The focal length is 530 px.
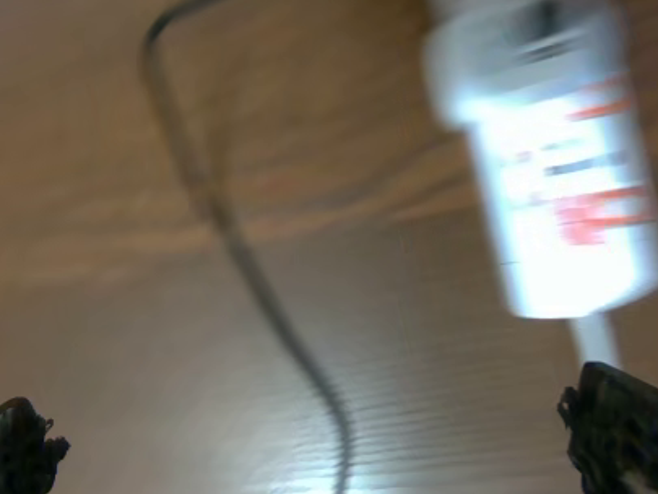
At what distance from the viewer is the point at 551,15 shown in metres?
0.232

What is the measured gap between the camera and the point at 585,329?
0.955ft

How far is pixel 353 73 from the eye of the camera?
302 millimetres

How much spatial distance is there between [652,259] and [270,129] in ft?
0.715

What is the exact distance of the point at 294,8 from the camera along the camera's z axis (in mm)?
305

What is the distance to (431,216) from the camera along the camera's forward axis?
0.299m

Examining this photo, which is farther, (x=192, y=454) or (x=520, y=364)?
(x=192, y=454)

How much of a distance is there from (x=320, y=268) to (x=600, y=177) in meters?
0.150

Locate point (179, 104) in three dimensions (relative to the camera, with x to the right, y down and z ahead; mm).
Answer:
(-92, -88, 315)

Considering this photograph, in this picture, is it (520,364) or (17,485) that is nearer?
(17,485)

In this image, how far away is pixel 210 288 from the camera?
0.317m

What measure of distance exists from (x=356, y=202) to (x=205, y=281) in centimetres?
10.3

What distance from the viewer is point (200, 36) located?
0.312 m

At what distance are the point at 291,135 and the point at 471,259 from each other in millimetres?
124

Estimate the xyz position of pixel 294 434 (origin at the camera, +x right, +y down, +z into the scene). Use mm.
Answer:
(-21, 111, 313)

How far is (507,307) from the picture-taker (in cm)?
29.6

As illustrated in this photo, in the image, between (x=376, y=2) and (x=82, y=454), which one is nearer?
(x=376, y=2)

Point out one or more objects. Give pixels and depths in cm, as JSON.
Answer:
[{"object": "strip", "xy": [553, 153], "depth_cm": 26.4}]
